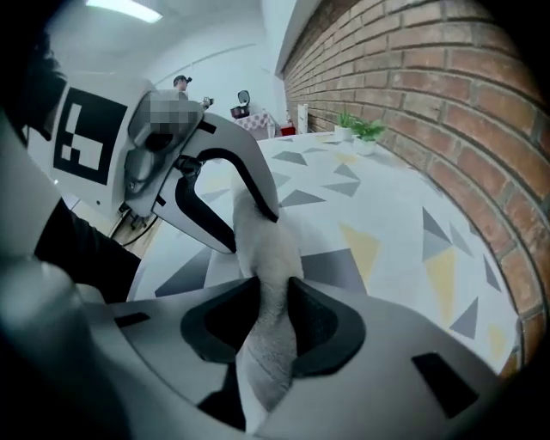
<question>Compared with the towel at (263, 244), is the spot at (282, 173) closer to the camera?
A) Yes
B) No</question>
<answer>B</answer>
<question>Compare the spot at (357, 116) with the spot at (254, 113): which one is closer to the camera?
A) the spot at (357, 116)
B) the spot at (254, 113)</question>
<answer>A</answer>
<question>For this image, determine the depth of the spot at (314, 244).
A) 0.278m
B) 0.531m
C) 0.146m</question>
<answer>C</answer>
